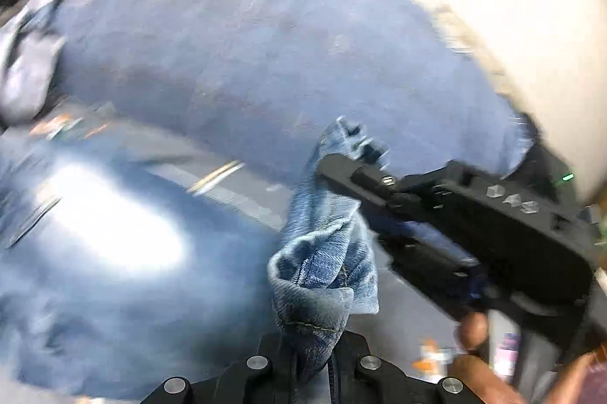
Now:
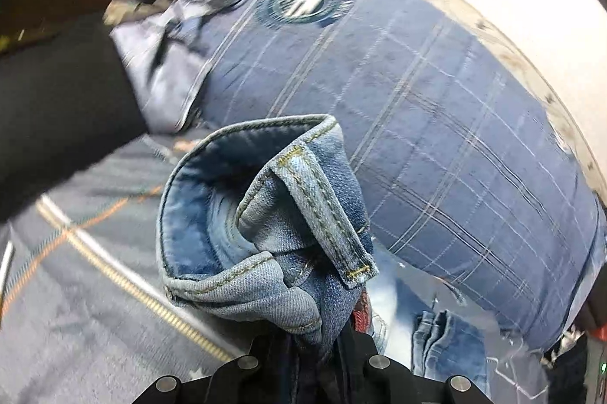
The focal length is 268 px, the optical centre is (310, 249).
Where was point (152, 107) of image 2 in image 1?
[8, 103]
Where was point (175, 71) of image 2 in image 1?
[29, 61]
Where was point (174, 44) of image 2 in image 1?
[27, 36]
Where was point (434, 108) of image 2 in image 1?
[285, 22]
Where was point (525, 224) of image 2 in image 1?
[417, 127]
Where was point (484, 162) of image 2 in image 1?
[352, 66]
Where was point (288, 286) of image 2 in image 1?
moved
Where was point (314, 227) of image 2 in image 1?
moved
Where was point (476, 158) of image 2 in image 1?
[341, 64]
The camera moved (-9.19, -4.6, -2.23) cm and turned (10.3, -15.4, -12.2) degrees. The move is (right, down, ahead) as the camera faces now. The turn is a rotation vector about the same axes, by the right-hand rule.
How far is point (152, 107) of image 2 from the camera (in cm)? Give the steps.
In image 1: (8, 103)
Lens distortion: too large to triangulate
Estimated depth ≈ 30.0 cm
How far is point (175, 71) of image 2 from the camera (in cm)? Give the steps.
In image 1: (29, 61)
Lens distortion: too large to triangulate
Estimated depth ≈ 31.6 cm
